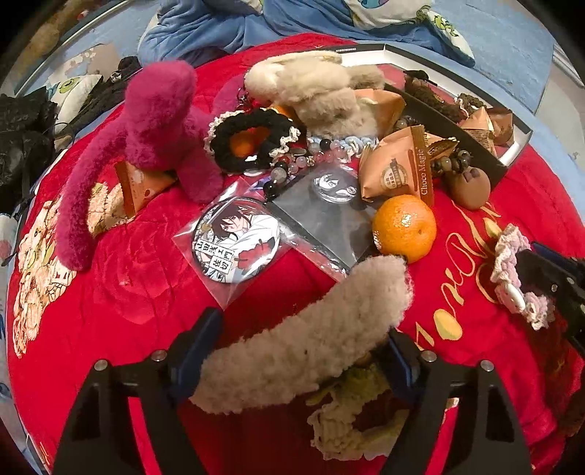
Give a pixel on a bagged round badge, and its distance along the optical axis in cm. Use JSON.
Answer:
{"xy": [236, 239], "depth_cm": 13.1}

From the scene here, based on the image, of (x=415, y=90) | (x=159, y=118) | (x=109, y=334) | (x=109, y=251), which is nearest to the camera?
(x=159, y=118)

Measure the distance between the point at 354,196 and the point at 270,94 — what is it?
12.2 centimetres

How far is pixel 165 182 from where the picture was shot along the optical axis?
0.168m

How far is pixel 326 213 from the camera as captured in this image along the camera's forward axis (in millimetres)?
136

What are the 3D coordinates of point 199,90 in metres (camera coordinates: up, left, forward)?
(0.279, 0.164, 0.294)

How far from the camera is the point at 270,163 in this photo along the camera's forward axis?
0.151 metres

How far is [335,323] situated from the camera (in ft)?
0.269

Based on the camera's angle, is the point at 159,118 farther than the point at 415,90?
No

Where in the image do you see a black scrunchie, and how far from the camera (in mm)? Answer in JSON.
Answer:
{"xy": [252, 139], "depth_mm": 161}

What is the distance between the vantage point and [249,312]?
11.7cm

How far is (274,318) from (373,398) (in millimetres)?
67

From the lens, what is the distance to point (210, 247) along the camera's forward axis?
131mm

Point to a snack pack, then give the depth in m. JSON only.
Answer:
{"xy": [399, 168], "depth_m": 0.122}

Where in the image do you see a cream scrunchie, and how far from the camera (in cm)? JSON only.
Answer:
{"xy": [347, 420], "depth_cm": 8.0}

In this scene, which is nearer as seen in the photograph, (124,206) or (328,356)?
(328,356)

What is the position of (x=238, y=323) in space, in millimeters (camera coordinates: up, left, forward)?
(-40, 30, 115)

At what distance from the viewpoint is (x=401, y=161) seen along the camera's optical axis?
0.119 metres

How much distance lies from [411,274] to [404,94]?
0.168 meters

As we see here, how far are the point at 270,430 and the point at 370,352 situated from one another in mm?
64

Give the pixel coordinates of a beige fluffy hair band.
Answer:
[304,344]

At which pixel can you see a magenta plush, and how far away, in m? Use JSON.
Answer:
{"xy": [154, 121], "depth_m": 0.077}

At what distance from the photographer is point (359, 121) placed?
0.150 metres
